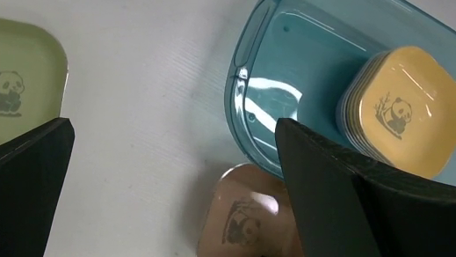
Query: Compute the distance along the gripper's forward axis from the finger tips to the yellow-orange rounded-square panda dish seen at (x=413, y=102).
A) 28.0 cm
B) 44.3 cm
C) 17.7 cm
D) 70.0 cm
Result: C
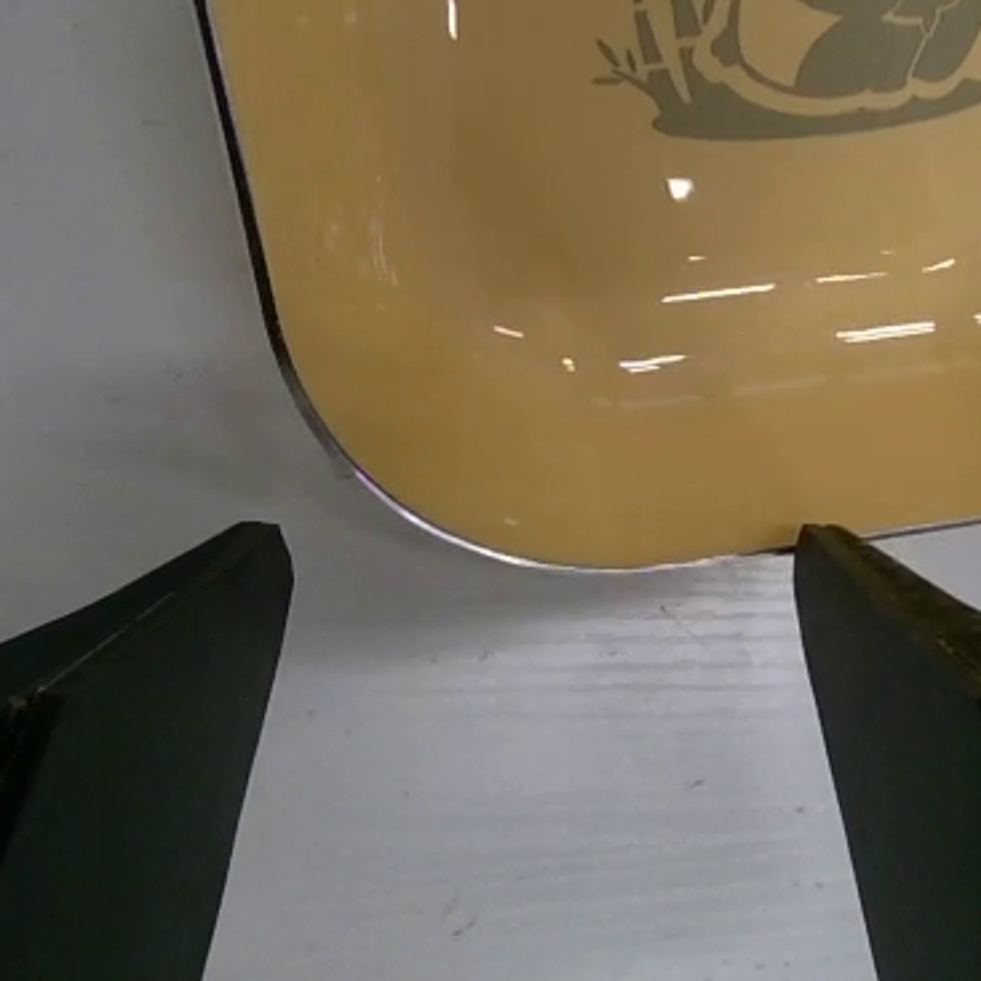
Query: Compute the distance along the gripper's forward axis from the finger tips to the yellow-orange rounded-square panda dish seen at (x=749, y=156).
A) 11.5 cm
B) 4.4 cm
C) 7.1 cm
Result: B
